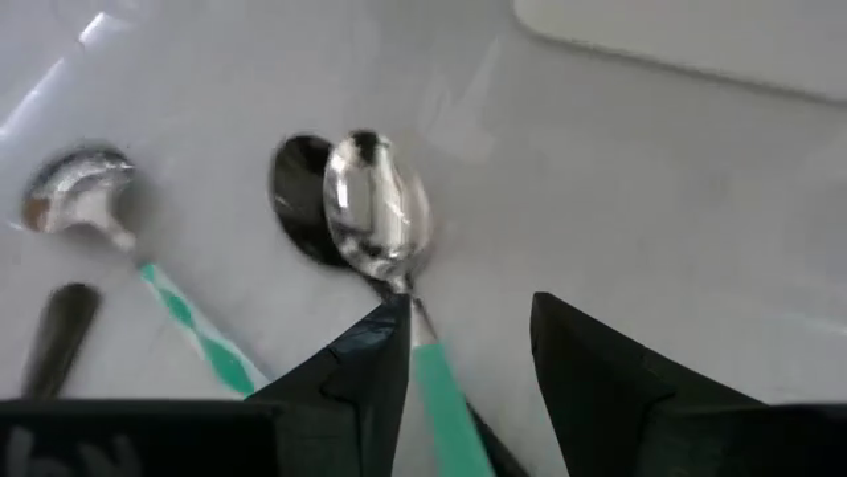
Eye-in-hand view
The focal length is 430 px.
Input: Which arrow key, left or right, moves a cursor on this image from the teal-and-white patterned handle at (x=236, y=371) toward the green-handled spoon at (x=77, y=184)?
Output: left
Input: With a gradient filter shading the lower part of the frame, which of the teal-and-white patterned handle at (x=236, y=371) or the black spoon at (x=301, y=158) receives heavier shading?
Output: the teal-and-white patterned handle
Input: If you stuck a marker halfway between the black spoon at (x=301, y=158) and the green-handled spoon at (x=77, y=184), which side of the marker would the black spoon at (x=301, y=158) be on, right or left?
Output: right
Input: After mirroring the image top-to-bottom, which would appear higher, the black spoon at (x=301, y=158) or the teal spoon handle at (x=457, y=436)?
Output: the teal spoon handle
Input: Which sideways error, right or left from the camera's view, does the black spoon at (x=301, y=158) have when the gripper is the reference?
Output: left
